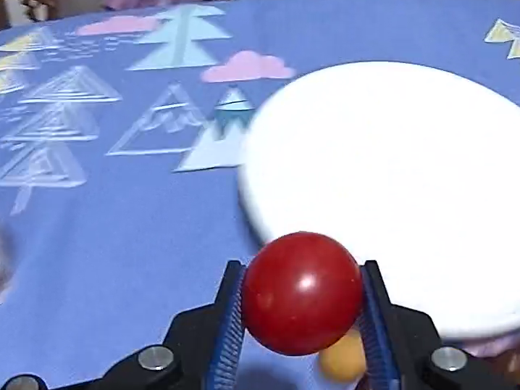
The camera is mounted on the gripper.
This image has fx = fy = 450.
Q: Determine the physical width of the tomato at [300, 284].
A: 1.2 inches
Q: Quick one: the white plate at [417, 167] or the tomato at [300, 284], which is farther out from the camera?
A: the white plate
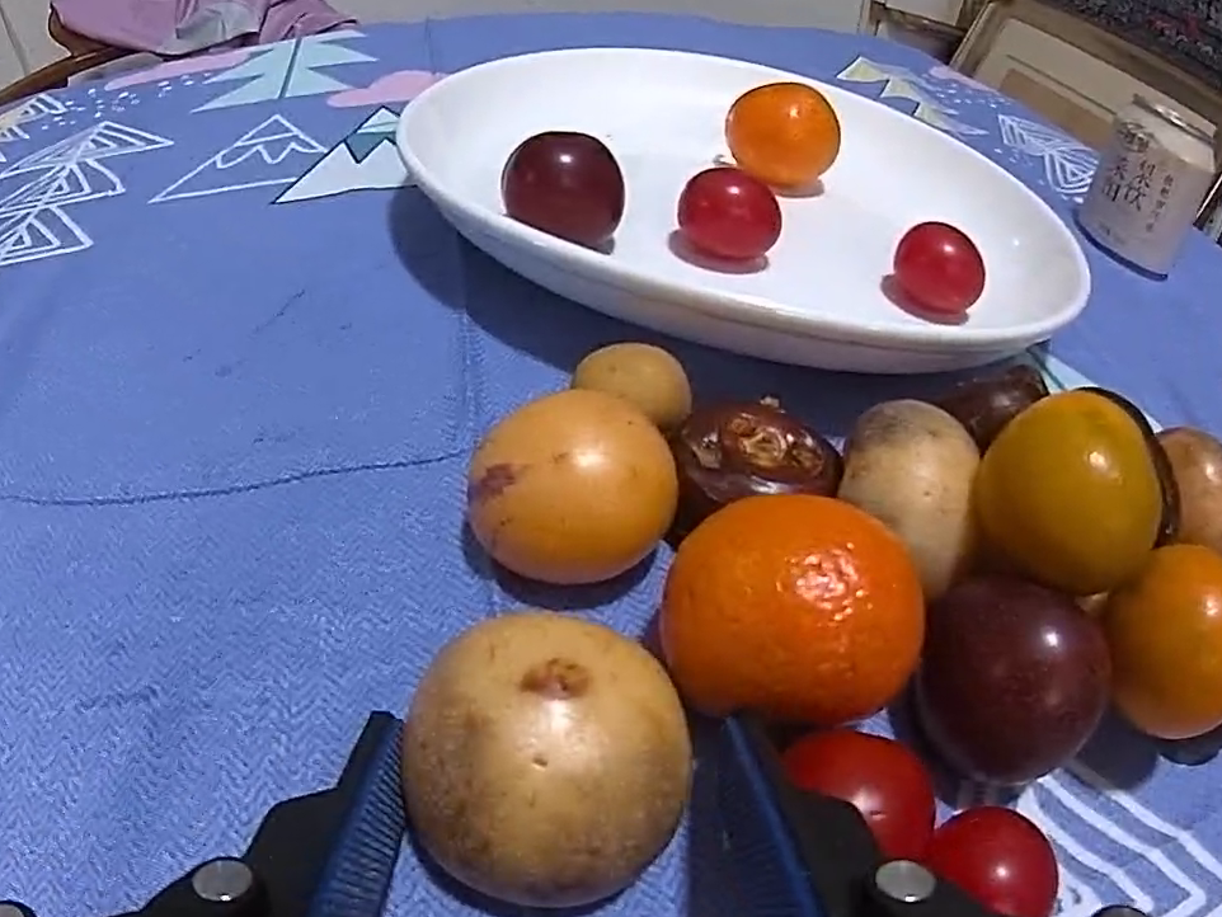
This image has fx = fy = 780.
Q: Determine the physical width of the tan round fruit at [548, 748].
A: 1.6 inches
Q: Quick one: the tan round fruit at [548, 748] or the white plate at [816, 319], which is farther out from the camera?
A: the white plate
